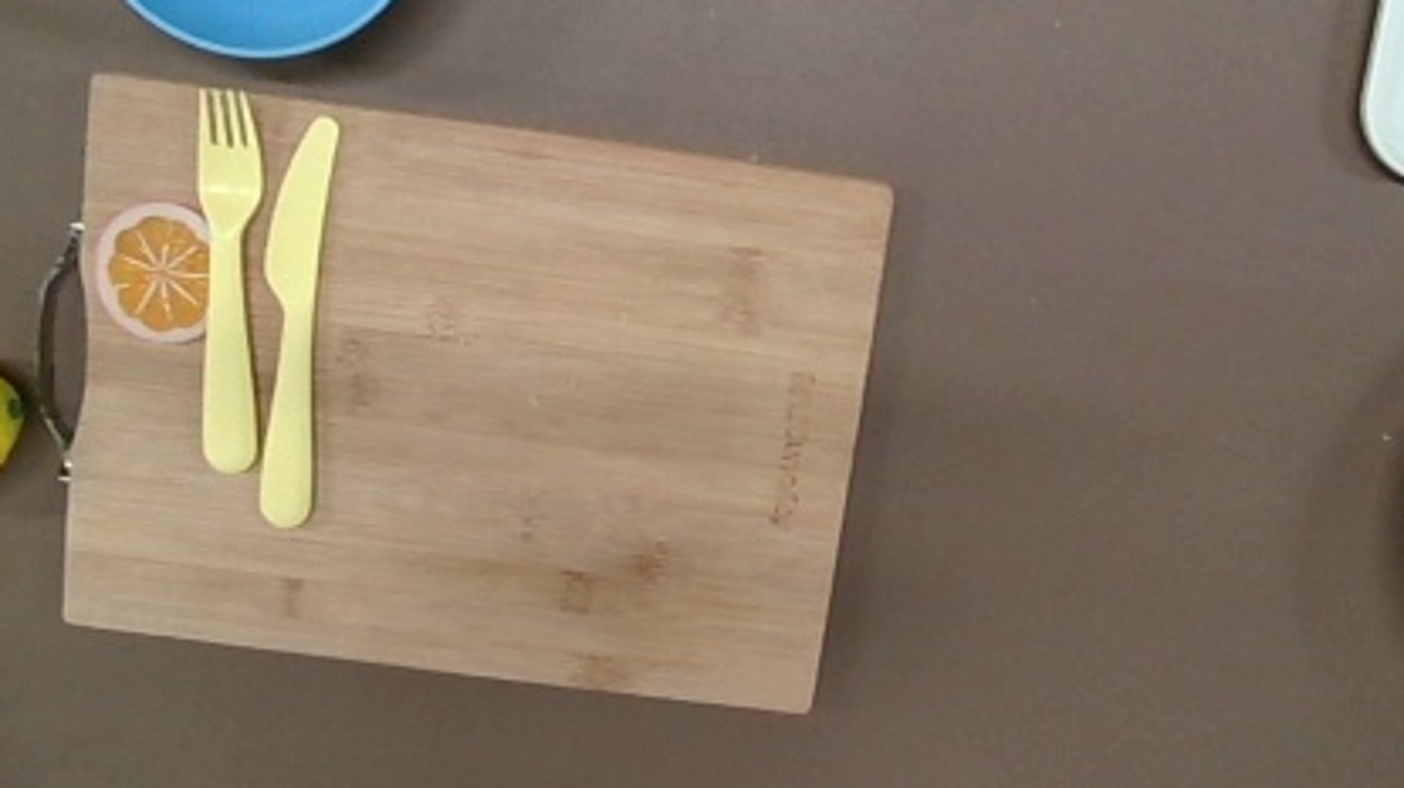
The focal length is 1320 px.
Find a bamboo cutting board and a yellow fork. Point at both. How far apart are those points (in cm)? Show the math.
Bamboo cutting board: pixel (597, 350), depth: about 55.0 cm
Yellow fork: pixel (228, 153), depth: about 52.7 cm
Offset across the image: about 16.6 cm
Depth offset = 55.0 - 52.7 = 2.3 cm
Distance = sqrt(offset across the image^2 + depth offset^2) = sqrt(16.6^2 + 2.3^2) = 16.8 cm
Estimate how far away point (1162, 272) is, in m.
0.567
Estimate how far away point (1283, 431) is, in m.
0.583
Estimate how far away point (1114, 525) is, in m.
0.586
